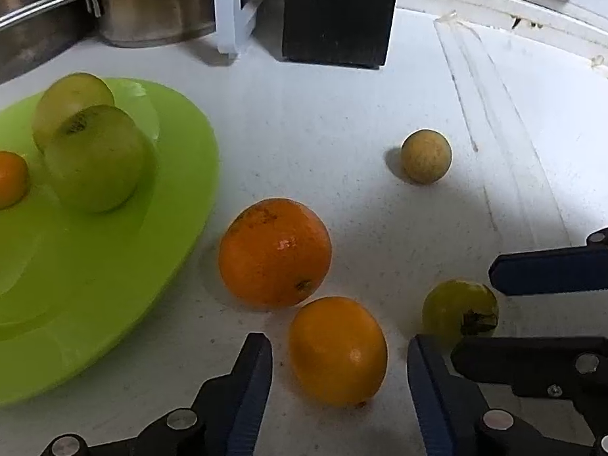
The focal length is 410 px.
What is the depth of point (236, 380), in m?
0.09
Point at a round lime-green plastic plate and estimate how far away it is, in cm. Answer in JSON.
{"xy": [60, 282], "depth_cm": 14.7}
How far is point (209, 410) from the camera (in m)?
0.08
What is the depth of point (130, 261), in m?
0.15
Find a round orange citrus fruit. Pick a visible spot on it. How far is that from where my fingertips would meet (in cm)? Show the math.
Where the fingertips would meet: at (339, 347), depth: about 13.1 cm
Round orange citrus fruit: at (338, 347), depth: about 12.2 cm
Forward = object depth - fingertip depth = 12.2 - 13.1 = -0.9 cm
Right of the fingertips: about 0.0 cm
Down from the fingertips: about -0.2 cm
Straight-line distance = sqrt(forward^2 + right^2 + down^2) = sqrt((-0.9)^2 + 0.0^2 + (-0.2)^2) = 0.9 cm
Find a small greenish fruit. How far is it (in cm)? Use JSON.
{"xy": [97, 152], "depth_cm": 14.6}
